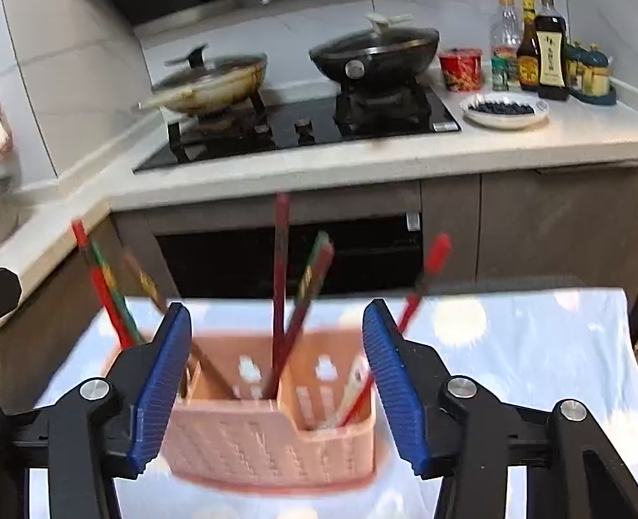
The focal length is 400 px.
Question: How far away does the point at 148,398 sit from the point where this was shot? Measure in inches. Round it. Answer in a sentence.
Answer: Relative to the camera, the point at 148,398 sits at a depth of 3in.

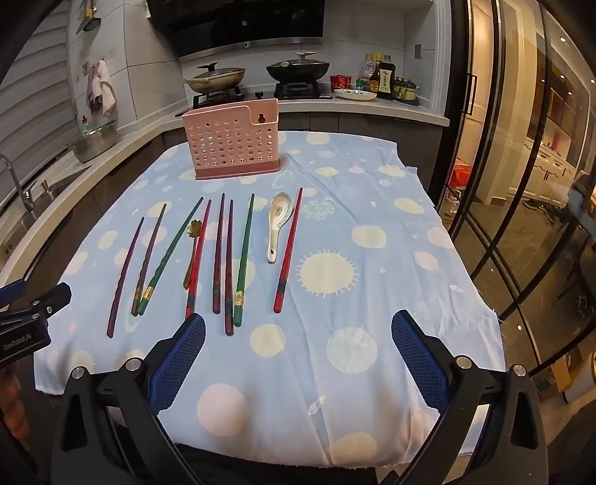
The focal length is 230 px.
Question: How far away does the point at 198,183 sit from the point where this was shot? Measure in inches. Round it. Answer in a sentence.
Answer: Relative to the camera, the point at 198,183 sits at a depth of 17in.

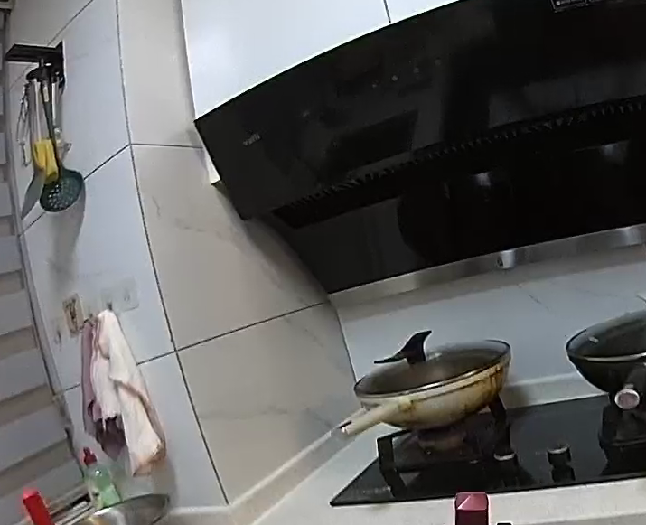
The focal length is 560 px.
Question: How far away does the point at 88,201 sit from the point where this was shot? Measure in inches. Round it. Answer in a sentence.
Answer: Relative to the camera, the point at 88,201 sits at a depth of 43in.

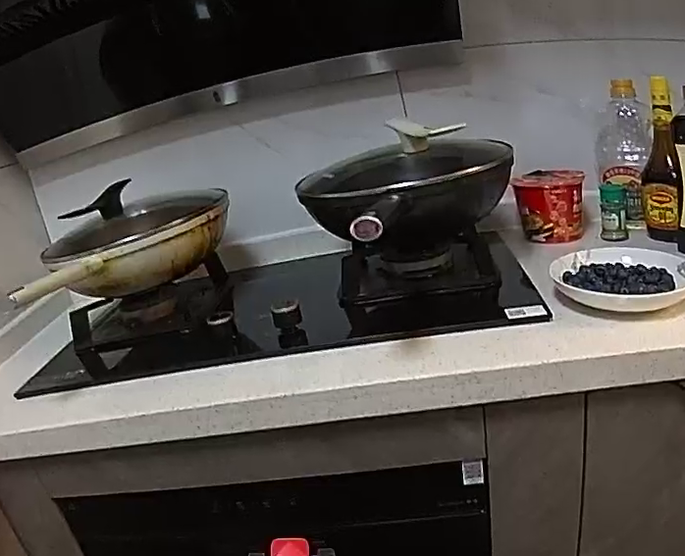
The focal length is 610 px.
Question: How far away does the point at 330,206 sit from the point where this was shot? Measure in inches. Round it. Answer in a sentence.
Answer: Relative to the camera, the point at 330,206 sits at a depth of 32in.

